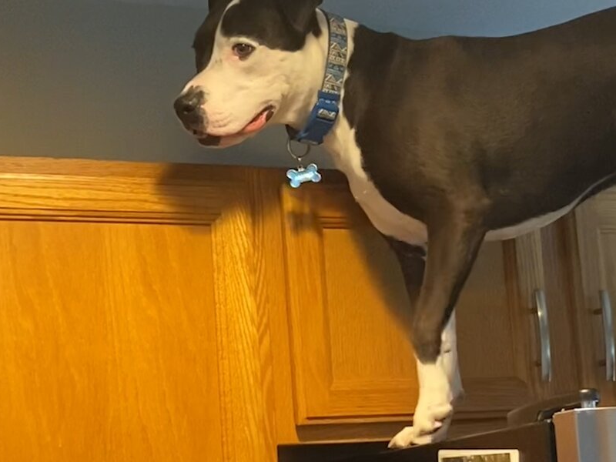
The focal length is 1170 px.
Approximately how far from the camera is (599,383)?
1.89 meters

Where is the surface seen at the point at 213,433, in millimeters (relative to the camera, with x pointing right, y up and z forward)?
(-136, -291, 1677)

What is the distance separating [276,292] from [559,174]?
1.53 ft

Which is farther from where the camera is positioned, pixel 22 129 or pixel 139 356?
pixel 22 129

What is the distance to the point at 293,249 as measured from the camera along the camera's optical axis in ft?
5.75

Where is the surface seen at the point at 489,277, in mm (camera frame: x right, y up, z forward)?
(291, -75, 1883)

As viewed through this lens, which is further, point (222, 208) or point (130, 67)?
point (130, 67)

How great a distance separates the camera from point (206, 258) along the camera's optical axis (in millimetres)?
1728

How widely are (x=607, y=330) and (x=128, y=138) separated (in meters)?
0.88

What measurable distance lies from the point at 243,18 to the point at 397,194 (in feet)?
1.02

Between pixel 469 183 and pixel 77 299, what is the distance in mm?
578

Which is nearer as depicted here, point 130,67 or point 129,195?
point 129,195

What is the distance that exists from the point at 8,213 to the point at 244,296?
0.36 meters

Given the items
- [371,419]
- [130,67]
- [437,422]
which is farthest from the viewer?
[130,67]

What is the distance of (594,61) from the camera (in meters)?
1.49

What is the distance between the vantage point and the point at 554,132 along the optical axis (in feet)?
4.89

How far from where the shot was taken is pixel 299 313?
1.73 meters

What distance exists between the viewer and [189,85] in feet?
5.08

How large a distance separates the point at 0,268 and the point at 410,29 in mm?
1070

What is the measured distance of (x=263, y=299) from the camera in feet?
5.67

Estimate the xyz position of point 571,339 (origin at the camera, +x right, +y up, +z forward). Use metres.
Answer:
(0.43, -0.17, 1.89)

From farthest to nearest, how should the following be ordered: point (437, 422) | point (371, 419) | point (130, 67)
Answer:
point (130, 67) > point (371, 419) > point (437, 422)

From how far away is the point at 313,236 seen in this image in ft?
5.81
